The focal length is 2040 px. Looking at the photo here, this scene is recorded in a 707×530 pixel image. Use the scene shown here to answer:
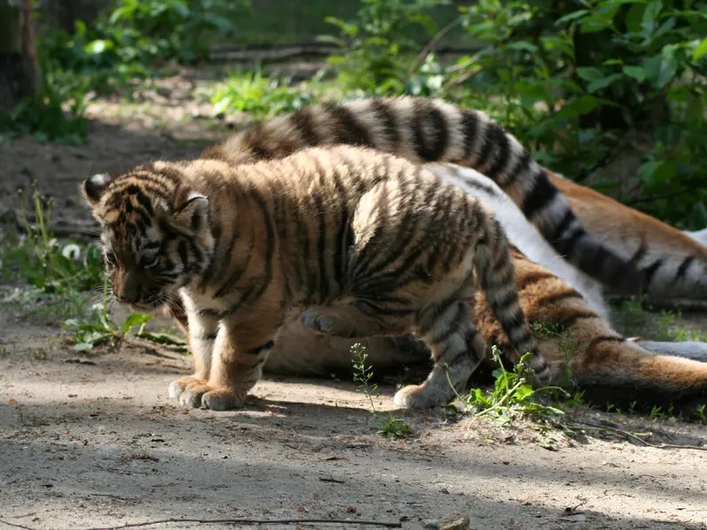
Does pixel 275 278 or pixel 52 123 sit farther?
pixel 52 123

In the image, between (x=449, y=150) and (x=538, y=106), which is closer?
(x=449, y=150)

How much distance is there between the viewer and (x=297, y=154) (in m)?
8.62

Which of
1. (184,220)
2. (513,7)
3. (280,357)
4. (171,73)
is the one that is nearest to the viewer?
(184,220)

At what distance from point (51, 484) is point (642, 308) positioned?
6715mm

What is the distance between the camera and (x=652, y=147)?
1604 cm

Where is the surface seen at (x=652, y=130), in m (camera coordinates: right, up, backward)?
(2.23, 1.01, -15.22)

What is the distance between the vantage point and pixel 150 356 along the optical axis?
934 centimetres

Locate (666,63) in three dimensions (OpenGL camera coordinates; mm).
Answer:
(1779, 1147, -11590)

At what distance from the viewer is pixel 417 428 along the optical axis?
721 centimetres

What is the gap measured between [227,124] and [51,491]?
14.2 m

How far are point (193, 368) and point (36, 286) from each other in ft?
6.55

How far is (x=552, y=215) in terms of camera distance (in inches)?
389

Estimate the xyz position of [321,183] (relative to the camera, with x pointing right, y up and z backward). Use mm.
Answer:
(-130, 330, -8242)

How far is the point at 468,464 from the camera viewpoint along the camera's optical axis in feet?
21.3

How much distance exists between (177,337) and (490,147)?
179 centimetres

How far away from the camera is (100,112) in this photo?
20198 millimetres

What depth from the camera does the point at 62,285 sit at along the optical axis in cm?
1077

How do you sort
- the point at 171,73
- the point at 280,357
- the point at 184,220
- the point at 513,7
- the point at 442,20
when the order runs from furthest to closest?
the point at 442,20 → the point at 171,73 → the point at 513,7 → the point at 280,357 → the point at 184,220

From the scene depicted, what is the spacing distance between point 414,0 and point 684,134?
8.97 m

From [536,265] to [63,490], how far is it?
451cm

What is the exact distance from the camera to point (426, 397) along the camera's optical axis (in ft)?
25.9
